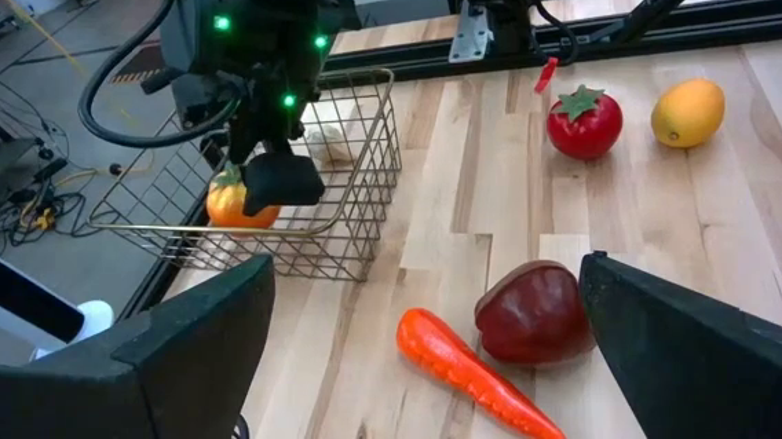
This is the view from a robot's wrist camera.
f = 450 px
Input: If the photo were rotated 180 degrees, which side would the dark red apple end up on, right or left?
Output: Left
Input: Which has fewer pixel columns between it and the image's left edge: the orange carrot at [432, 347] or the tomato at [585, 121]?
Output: The orange carrot
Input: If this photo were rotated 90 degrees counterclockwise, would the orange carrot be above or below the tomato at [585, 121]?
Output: Below
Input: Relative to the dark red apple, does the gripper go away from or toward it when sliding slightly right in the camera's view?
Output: Toward
